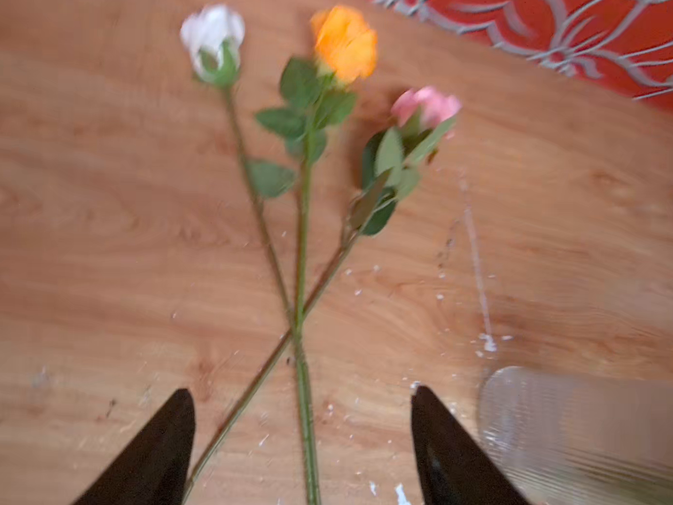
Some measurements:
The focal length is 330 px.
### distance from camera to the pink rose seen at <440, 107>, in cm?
31.4 cm

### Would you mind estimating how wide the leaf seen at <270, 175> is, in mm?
38 mm

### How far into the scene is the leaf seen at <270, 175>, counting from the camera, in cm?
30.0 cm

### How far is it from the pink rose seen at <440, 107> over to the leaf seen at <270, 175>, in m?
0.173 m

